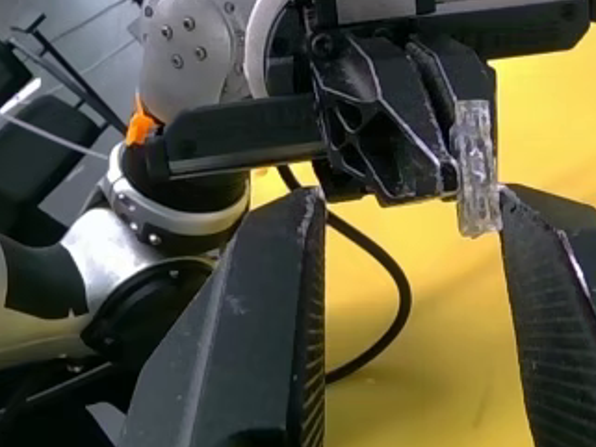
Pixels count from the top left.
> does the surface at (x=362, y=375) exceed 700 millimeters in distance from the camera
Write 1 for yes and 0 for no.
0
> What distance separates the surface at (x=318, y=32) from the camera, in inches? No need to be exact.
6
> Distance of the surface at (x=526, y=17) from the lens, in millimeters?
166
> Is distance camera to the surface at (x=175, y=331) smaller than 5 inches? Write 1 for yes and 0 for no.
1
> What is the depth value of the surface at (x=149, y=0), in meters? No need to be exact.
0.28
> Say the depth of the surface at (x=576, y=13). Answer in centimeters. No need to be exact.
17
